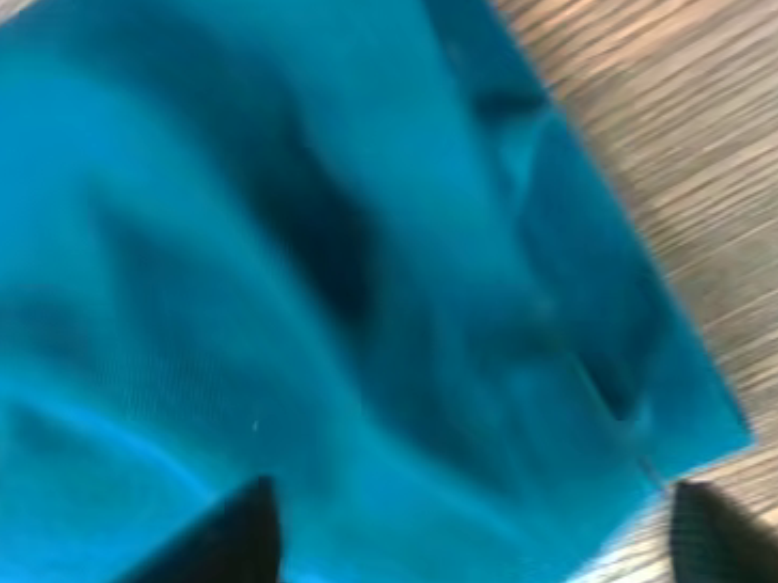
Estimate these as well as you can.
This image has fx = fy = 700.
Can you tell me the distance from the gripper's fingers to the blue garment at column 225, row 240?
0.087 metres
